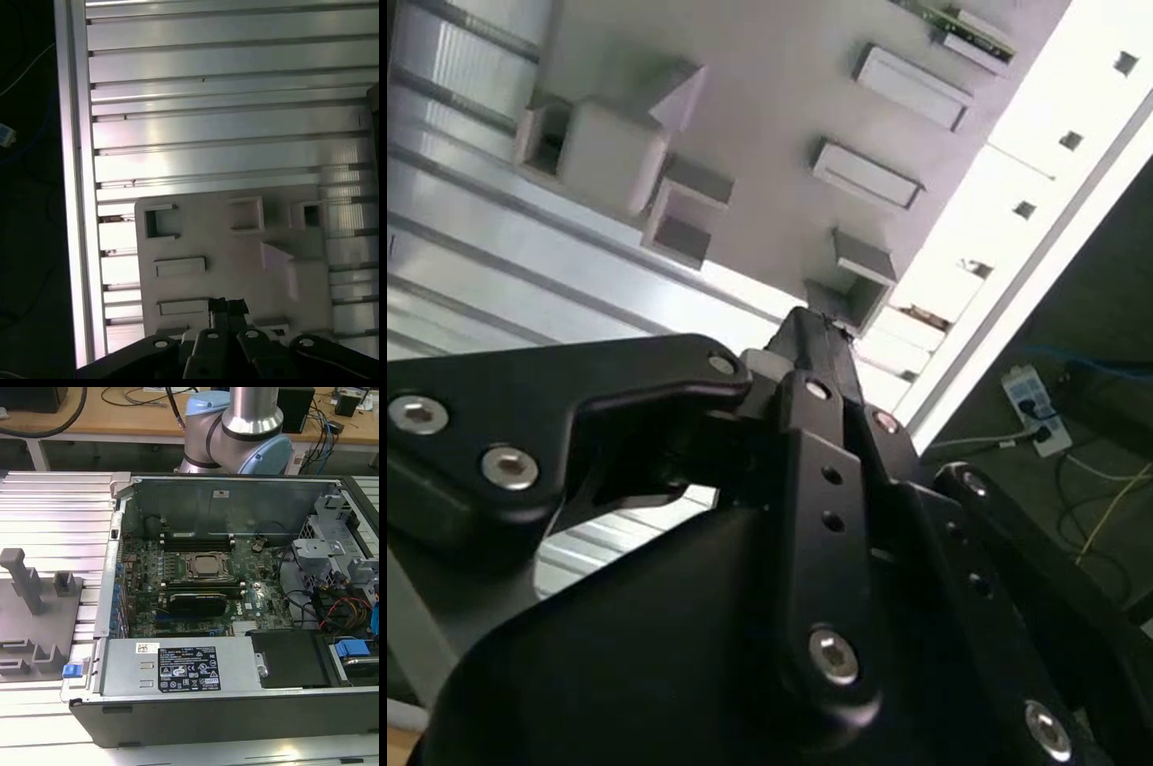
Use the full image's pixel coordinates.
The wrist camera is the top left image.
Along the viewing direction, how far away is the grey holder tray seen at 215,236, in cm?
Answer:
35.5 cm.
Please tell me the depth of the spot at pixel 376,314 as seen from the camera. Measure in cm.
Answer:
It's roughly 35.2 cm from the lens.
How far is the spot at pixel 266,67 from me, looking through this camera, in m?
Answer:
It's roughly 0.370 m from the lens.
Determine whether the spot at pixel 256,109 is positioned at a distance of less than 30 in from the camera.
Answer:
Yes
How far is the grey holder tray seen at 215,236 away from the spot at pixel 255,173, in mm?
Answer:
~87 mm
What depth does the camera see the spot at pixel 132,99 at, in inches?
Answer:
Estimated at 14.8 in.
